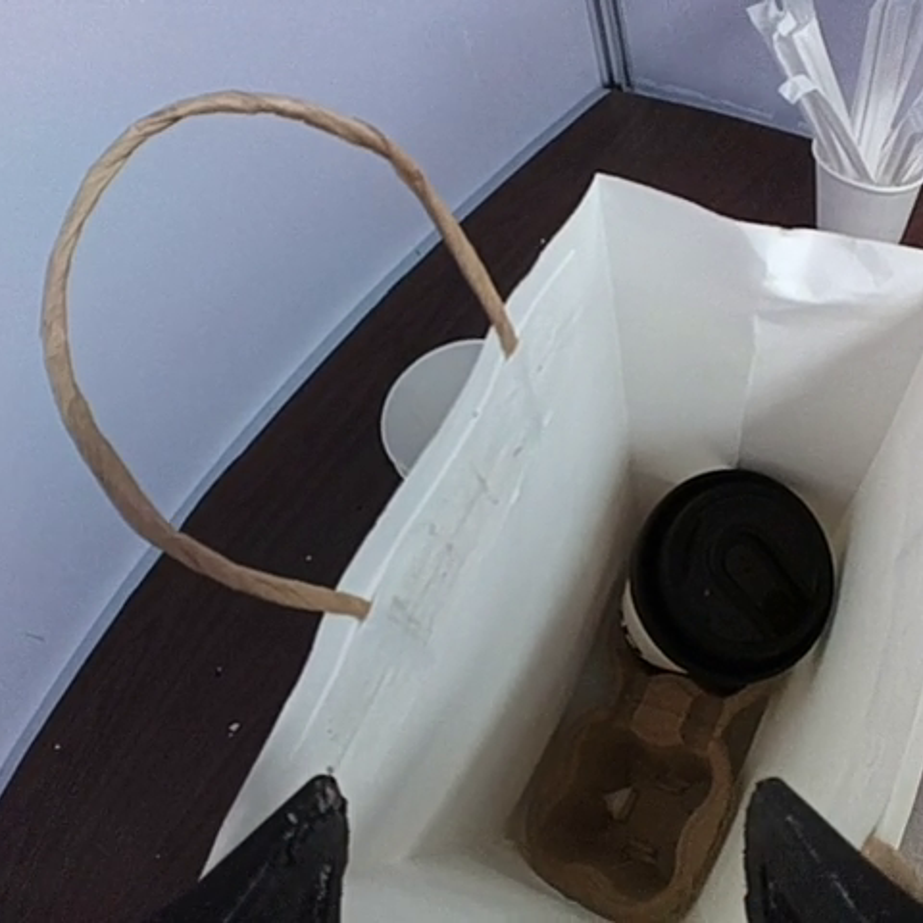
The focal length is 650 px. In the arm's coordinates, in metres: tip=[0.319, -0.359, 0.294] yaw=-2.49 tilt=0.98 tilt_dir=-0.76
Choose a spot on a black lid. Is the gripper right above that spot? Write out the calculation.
Black lid: pixel (729, 568)
Going straight down, the gripper lands at: (655, 822)
Offset right in the picture ≈ 0.043 m
Offset up in the picture ≈ 0.094 m
Picture right, in the arm's axes = (cos(yaw), sin(yaw)) = (cos(-2.49), sin(-2.49)) = (-0.795, -0.606)
Picture up, in the arm's axes = (-sin(yaw), cos(yaw)) = (0.606, -0.795)
Move = offset right × picture right + offset up × picture up = 0.043 × (-0.795, -0.606) + 0.094 × (0.606, -0.795) = (0.023, -0.101) m
New position = tip + move = (0.319, -0.359) + (0.023, -0.101) = (0.342, -0.460) m
Distance to move = √(0.023² + (-0.101)²) = 0.104 m
Lined up (within 0.02 m)? 0.104 ≥ 0.02, so no
